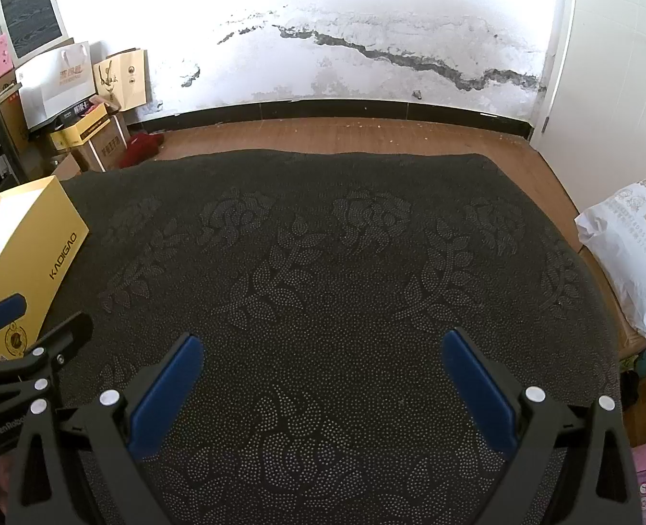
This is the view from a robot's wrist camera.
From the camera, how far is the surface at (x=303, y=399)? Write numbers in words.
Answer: twenty-one centimetres
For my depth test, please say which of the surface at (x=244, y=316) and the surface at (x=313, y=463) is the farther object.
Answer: the surface at (x=244, y=316)
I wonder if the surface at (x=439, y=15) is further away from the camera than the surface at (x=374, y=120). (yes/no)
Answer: no
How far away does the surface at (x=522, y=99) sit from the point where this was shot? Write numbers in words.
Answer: one hundred twenty-three centimetres
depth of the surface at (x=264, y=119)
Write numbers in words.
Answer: one hundred forty-eight centimetres
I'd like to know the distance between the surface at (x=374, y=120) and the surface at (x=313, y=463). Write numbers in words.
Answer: one hundred fifty-seven centimetres
